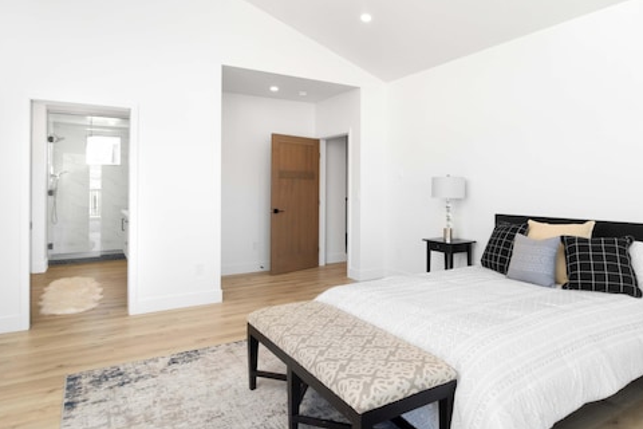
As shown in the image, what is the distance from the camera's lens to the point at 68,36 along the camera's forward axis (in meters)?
4.00

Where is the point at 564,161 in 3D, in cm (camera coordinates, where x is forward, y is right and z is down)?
(351, 213, -46)

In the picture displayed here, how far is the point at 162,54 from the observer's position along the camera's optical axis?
4.36 meters

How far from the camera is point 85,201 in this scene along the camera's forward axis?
7.54m

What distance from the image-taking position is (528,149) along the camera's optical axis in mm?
3829

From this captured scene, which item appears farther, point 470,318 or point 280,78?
point 280,78

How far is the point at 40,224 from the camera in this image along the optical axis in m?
6.32

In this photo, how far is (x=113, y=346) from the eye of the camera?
11.3 ft

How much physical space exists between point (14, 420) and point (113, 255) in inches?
222

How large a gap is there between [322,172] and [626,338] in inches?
202

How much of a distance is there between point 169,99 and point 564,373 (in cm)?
413

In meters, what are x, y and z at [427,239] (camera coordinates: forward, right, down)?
(4.71, 1.22, 0.28)

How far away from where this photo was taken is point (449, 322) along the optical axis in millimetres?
2049

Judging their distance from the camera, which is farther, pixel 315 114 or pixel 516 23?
pixel 315 114

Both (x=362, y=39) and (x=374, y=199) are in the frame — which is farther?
(x=374, y=199)

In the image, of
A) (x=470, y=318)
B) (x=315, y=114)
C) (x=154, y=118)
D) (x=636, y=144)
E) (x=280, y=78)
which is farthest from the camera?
(x=315, y=114)

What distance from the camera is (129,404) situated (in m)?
2.49

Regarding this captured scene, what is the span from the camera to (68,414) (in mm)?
2405

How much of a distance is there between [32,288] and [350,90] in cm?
462

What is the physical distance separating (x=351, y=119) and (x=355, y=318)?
3.88m

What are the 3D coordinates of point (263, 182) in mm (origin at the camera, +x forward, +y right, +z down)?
(6421, -846, -471)

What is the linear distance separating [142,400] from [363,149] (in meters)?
3.98

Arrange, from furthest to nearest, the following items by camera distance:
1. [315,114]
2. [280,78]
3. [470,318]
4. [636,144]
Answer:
[315,114] > [280,78] > [636,144] > [470,318]
